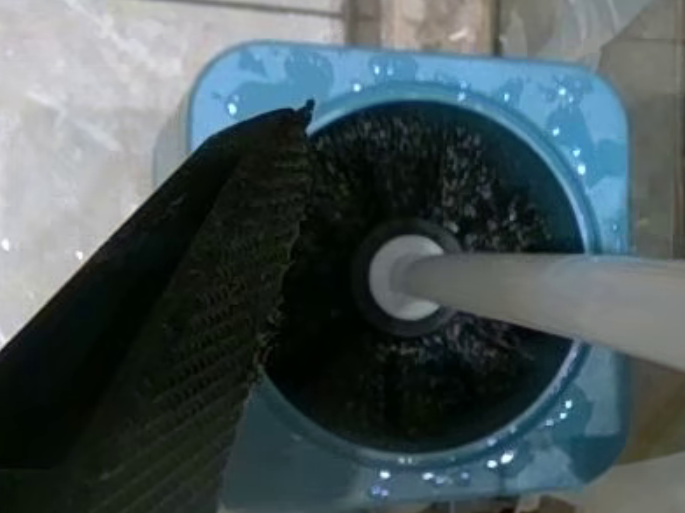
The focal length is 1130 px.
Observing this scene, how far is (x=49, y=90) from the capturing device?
1.332 ft

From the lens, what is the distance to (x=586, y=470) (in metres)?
0.261

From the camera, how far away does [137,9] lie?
16.21 inches

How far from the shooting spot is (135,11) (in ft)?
1.350

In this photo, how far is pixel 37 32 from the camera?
40.5 centimetres

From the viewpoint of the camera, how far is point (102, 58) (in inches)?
16.12

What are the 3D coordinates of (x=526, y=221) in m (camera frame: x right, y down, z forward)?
(0.044, -0.008, 0.264)

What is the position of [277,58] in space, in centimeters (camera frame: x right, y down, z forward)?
(-1.2, -4.2, 24.7)

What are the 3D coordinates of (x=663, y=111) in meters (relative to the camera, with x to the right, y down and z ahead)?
(0.128, -0.059, 0.438)

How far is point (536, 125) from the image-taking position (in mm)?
258

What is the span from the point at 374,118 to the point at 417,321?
4.7cm

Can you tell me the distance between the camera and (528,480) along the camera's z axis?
257mm

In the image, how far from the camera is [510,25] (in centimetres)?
37.7
